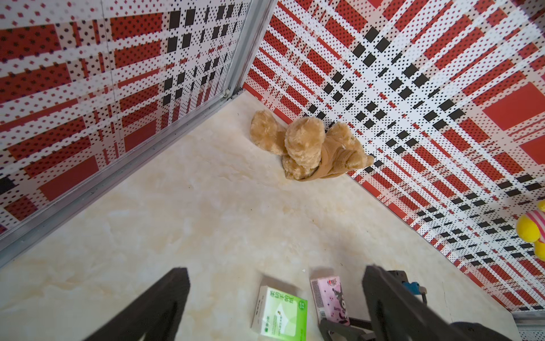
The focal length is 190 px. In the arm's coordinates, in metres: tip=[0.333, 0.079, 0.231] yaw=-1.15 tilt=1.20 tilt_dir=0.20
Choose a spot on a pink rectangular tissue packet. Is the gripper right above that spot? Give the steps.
Pink rectangular tissue packet: pixel (328, 297)
Where the gripper would land: (191, 309)
Gap right in the picture ≈ 0.209 m
Gap up in the picture ≈ 0.019 m
Picture right, in the arm's axes = (cos(yaw), sin(yaw)) = (cos(-1.15), sin(-1.15)) = (0.408, -0.913)
Picture up, in the arm's axes = (-sin(yaw), cos(yaw)) = (0.913, 0.408)
Move = gap right × picture right + gap up × picture up = 0.209 × (0.408, -0.913) + 0.019 × (0.913, 0.408) = (0.103, -0.183) m
New position = tip + move = (0.333, 0.079) + (0.103, -0.183) = (0.436, -0.104) m
Distance to move = √(0.103² + (-0.183)²) = 0.210 m
Lined up (within 0.02 m)? 0.210 ≥ 0.02, so no
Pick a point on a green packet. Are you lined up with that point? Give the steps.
Green packet: pixel (279, 322)
Where the gripper would land: (191, 309)
Gap right in the picture ≈ 0.115 m
Gap up in the picture ≈ -0.013 m
Picture right, in the arm's axes = (cos(yaw), sin(yaw)) = (cos(-1.15), sin(-1.15)) = (0.408, -0.913)
Picture up, in the arm's axes = (-sin(yaw), cos(yaw)) = (0.913, 0.408)
Move = gap right × picture right + gap up × picture up = 0.115 × (0.408, -0.913) + (-0.013) × (0.913, 0.408) = (0.035, -0.110) m
New position = tip + move = (0.333, 0.079) + (0.035, -0.110) = (0.368, -0.031) m
Distance to move = √(0.035² + (-0.110)²) = 0.115 m
Lined up (within 0.02 m)? 0.115 ≥ 0.02, so no
